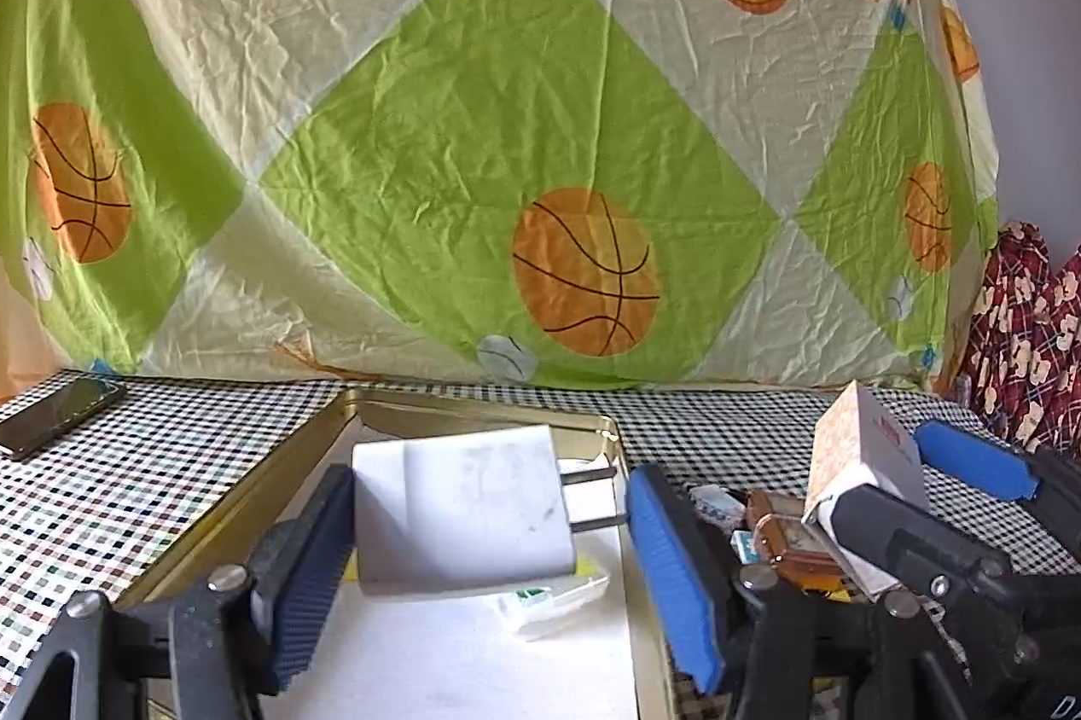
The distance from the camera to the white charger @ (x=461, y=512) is 11 cm.
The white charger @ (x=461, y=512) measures 5 cm across.
